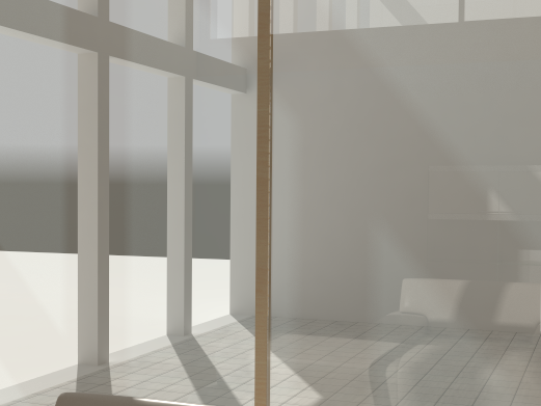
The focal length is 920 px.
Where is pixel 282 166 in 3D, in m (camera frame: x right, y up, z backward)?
(0.05, 0.14, -3.61)

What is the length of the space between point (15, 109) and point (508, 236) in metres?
2.17

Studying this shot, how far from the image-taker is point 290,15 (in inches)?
142

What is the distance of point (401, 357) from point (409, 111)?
0.91m

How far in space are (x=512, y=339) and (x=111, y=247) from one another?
1660 mm

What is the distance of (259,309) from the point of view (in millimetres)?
3649

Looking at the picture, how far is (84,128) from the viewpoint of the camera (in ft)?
12.9

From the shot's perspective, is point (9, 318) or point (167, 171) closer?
point (167, 171)

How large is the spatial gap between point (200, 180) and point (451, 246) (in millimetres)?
1033

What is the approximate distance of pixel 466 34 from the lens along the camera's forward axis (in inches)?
133

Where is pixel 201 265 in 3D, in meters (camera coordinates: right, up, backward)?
(-0.28, -0.26, -3.76)

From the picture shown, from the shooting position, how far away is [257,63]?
367cm

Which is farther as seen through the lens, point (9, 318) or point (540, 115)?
point (9, 318)

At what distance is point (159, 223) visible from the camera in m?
3.82

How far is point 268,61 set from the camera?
11.9ft

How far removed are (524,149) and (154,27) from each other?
5.10 ft

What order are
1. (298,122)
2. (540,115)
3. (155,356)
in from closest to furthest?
(540,115), (298,122), (155,356)

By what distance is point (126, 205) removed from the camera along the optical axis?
387cm

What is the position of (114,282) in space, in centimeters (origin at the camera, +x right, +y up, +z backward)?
(-67, -34, -389)

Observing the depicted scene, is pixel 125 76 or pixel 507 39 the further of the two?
pixel 125 76

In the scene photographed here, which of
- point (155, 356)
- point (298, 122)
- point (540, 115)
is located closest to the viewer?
point (540, 115)

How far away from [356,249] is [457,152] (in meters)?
0.52

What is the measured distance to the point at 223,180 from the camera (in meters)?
3.72
